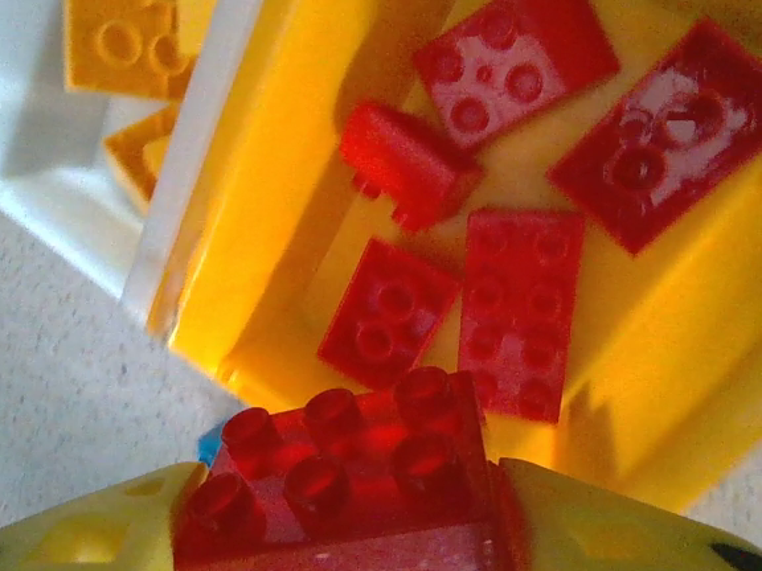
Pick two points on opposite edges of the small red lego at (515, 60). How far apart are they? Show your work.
True size ≈ 3.1 cm
Edge pixels: (486, 5), (541, 108)
Size in the image = sqrt((541 - 486)^2 + (108 - 5)^2) = 117 px
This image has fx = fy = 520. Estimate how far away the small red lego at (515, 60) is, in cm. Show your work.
Distance = focal length * true size / size in the image = 520 * 3.1 / 117 = 13.8 cm
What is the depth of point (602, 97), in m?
0.14
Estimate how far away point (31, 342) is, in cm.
29.2
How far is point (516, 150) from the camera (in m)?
0.16
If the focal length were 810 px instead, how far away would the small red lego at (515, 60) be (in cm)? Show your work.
Distance = focal length * true size / size in the image = 810 * 3.1 / 117 = 21.5 cm
